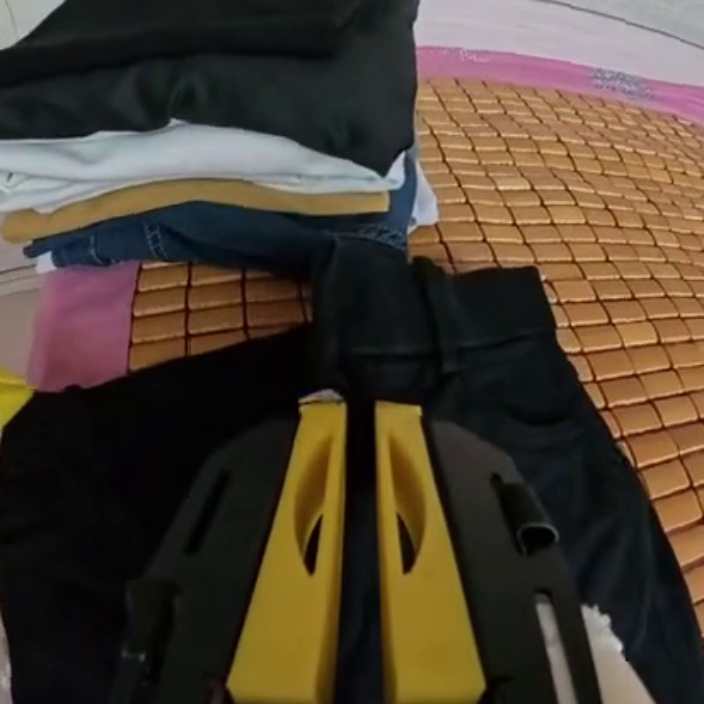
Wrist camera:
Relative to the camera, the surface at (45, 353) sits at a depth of 27.8 cm.
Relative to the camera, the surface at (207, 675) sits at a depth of 5.5 cm.
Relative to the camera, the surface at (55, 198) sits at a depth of 27.5 cm.
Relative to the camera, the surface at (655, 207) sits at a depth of 43.3 cm.
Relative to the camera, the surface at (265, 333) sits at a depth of 29.3 cm.
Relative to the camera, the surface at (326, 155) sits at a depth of 25.5 cm.
